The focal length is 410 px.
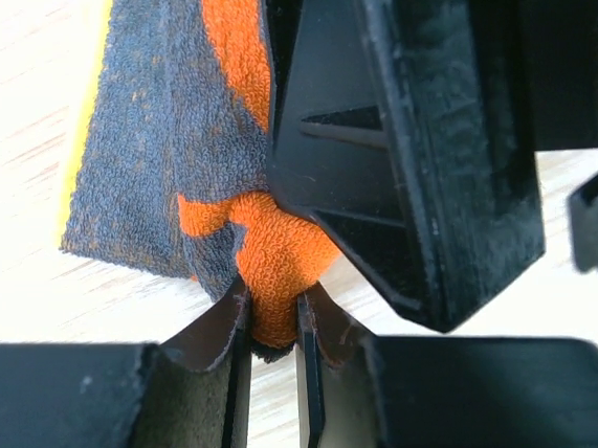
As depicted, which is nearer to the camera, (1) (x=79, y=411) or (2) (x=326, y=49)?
(1) (x=79, y=411)

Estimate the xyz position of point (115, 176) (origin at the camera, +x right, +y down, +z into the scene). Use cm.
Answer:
(-6.5, -1.7, 14.4)

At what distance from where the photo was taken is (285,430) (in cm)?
17.0

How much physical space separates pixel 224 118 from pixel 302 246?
0.144 ft

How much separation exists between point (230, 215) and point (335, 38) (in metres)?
0.070

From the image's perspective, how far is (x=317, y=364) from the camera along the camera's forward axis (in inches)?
2.53

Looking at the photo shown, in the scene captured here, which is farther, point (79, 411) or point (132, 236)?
point (132, 236)

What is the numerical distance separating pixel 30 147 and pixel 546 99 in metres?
0.173

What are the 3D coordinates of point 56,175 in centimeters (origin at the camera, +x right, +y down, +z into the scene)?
(-9.6, -1.9, 15.9)

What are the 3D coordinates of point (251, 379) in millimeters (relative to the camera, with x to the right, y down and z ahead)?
(-19, 64, 168)

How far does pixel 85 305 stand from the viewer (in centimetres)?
16.5

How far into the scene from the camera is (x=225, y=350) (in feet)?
0.250

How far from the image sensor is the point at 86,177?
14.7 cm

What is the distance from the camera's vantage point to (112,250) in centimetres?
14.7

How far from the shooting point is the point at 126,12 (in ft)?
0.452

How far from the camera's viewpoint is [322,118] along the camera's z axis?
0.081 metres

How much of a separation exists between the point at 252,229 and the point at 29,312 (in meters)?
0.117

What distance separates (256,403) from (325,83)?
0.139m

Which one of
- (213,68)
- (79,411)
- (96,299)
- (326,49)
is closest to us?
(79,411)

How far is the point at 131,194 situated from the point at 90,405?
124 mm

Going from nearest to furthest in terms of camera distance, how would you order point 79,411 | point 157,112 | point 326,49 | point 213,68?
point 79,411 < point 326,49 < point 213,68 < point 157,112

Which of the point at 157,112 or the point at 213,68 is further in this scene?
the point at 157,112

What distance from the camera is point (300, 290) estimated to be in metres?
0.117
